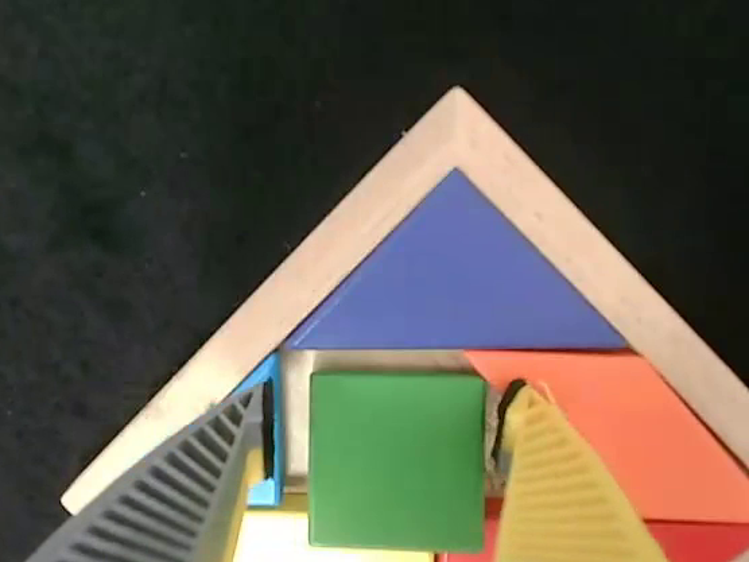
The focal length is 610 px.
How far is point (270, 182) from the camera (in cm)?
12.1
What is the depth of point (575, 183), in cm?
11.6
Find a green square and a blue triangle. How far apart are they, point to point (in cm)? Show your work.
Green square: pixel (398, 458), depth ≈ 12.8 cm
Blue triangle: pixel (460, 282), depth ≈ 12.2 cm
Gap across the image ≈ 3.8 cm
Depth gap = 12.8 - 12.2 = 0.6 cm
Straight-line distance = √(gap across the image² + depth gap²) = √(3.8² + 0.6²) = 3.8 cm
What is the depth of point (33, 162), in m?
0.12
